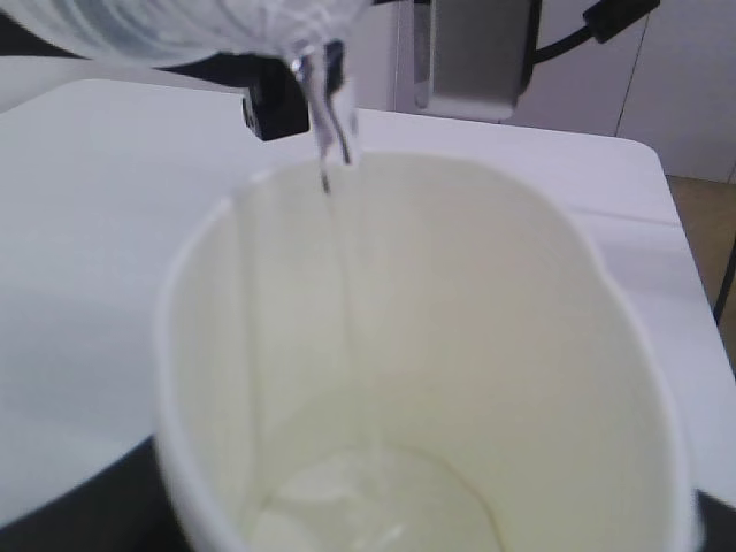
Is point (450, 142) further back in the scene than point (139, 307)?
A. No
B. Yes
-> B.
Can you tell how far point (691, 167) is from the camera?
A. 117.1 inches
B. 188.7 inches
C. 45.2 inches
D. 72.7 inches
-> D.
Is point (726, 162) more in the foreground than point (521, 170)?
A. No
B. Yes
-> A.
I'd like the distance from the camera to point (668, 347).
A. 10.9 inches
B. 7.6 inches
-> A.
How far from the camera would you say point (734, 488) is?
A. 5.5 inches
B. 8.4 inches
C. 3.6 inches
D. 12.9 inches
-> B.
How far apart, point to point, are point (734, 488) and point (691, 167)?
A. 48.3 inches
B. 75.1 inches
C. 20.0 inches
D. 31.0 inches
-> B.
